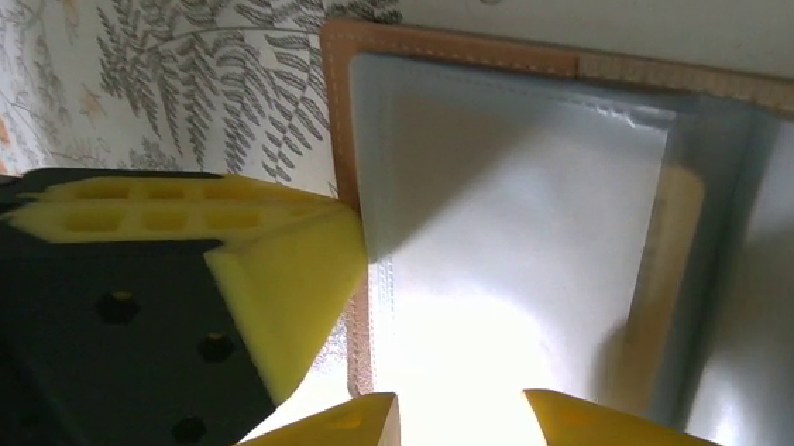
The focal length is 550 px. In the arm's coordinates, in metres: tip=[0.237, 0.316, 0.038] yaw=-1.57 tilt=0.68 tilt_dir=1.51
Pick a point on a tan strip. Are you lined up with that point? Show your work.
Tan strip: pixel (660, 277)
Where the gripper would land if it went straight down: (532, 349)
Offset right in the picture ≈ 0.023 m
Offset up in the picture ≈ 0.025 m
Picture right, in the arm's axes = (cos(yaw), sin(yaw)) = (cos(-1.57), sin(-1.57)) = (0.001, -1.000)
Picture up, in the arm's axes = (-sin(yaw), cos(yaw)) = (1.000, 0.001)
Move = offset right × picture right + offset up × picture up = 0.023 × (0.001, -1.000) + 0.025 × (1.000, 0.001) = (0.025, -0.023) m
Target = tip + move = (0.237, 0.316) + (0.025, -0.023) = (0.262, 0.293) m
Length of the move = √(0.025² + (-0.023)²) = 0.034 m
Lined up (within 0.02 m)? 0.034 ≥ 0.02, so no
